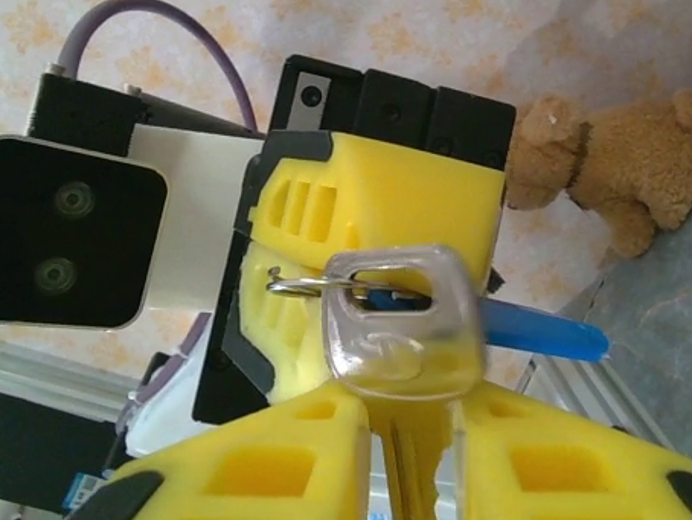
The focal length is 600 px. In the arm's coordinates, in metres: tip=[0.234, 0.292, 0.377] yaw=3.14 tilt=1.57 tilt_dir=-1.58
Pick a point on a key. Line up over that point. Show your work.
Key: pixel (392, 324)
Where the gripper would land: right of the image
Error right in the image ~ 0.016 m, ignoring height (the point only appears left of the landing spot because of the viewpoint)
Error up in the image ~ -0.003 m
Image right, in the arm's axes = (cos(yaw), sin(yaw)) = (cos(3.14), sin(3.14)) = (-1.000, 0.002)
Image up, in the arm's axes = (-sin(yaw), cos(yaw)) = (-0.002, -1.000)
Move = error right * image right + error up * image up = 0.016 * (-1.000, 0.002) + (-0.003) * (-0.002, -1.000) = (-0.016, 0.003) m
Target = tip + move = (0.234, 0.292) + (-0.016, 0.003) = (0.218, 0.295) m
Length of the move = sqrt((-0.016)**2 + 0.003**2) = 0.016 m
Lined up before the move (within 0.02 m)? 0.016 < 0.02, so yes
